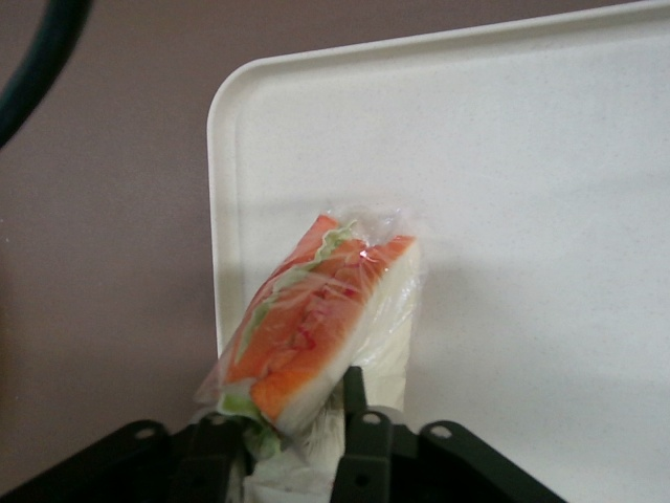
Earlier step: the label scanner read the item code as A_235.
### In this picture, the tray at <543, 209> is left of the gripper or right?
Right

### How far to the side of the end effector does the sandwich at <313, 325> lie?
Right 0.004 m

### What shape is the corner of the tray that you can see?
Rounded

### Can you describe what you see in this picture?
A black gripper is at a sandwich in clear plastic wrap, which lies across the edge of a pale tray on a brown surface.

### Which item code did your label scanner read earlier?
A_235

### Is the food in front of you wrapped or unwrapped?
It is wrapped in clear plastic.

